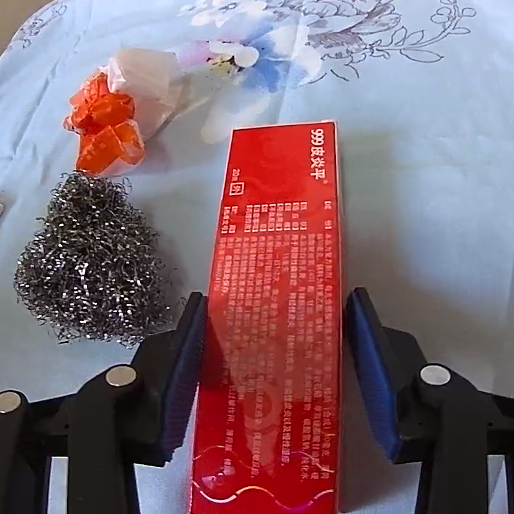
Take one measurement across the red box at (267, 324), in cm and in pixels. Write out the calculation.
Physical size ≈ 3.8 cm
Endpoints: (208, 321), (340, 328)
Apparent size = sqrt((340 - 208)^2 + (328 - 321)^2) = 132 px
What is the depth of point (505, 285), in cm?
11.8
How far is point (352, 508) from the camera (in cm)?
9.3
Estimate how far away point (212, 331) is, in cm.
11.1
